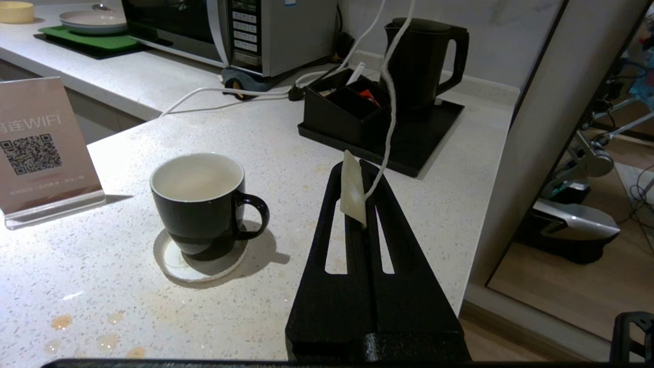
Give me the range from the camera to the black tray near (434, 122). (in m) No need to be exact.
Approximately 0.71 m.
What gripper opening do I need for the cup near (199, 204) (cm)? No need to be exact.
9 cm or so.
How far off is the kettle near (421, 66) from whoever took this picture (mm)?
Somewhere near 666 mm.
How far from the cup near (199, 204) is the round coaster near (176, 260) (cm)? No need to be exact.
Roughly 10 cm in a straight line.
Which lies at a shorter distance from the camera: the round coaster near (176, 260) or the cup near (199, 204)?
I'd say the cup.
